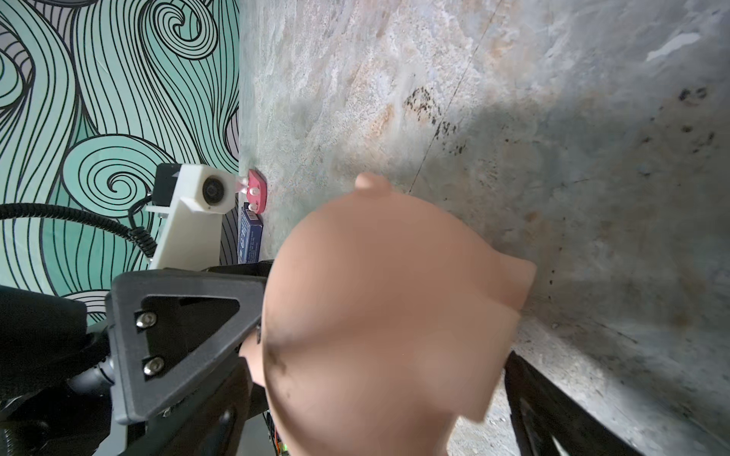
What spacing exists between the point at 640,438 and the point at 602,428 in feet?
0.187

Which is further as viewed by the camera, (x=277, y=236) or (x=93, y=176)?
(x=93, y=176)

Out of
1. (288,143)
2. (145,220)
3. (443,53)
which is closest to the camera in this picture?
(443,53)

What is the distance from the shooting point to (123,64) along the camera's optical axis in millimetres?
447

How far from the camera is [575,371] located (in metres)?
0.107

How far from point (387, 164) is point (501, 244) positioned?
0.093 meters

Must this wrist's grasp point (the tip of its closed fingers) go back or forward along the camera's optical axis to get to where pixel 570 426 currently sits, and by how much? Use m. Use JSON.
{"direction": "back", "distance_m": 0.030}

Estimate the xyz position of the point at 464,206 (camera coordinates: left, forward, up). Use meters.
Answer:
(-0.052, 0.142, 0.010)

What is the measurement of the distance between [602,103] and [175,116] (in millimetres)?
646

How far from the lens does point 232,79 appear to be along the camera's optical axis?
54.4 cm

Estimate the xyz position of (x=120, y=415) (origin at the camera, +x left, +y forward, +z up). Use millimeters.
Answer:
(112, 114, -79)

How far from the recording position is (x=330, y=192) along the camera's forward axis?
9.64 inches

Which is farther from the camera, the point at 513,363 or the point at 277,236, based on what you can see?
the point at 277,236

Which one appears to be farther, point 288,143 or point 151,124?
point 151,124

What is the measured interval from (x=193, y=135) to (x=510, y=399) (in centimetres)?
64.8

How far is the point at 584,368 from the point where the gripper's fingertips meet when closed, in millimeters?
87

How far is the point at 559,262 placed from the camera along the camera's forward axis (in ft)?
0.362

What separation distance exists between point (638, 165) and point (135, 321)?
0.216 metres

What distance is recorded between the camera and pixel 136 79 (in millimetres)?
460

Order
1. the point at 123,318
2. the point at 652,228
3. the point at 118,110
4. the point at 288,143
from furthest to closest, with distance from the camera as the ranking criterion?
the point at 118,110 → the point at 288,143 → the point at 123,318 → the point at 652,228

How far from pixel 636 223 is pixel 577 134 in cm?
3.8

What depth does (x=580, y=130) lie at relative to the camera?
0.104m

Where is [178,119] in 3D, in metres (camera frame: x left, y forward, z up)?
(0.385, 0.509, 0.197)

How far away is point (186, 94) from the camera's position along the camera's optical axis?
507 millimetres

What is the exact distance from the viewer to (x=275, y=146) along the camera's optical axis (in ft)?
1.181

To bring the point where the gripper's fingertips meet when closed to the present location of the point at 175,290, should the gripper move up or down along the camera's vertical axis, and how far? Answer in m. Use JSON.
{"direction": "up", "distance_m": 0.022}

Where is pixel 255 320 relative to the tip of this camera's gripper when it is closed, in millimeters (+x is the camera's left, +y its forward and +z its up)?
(55, 25, 9)
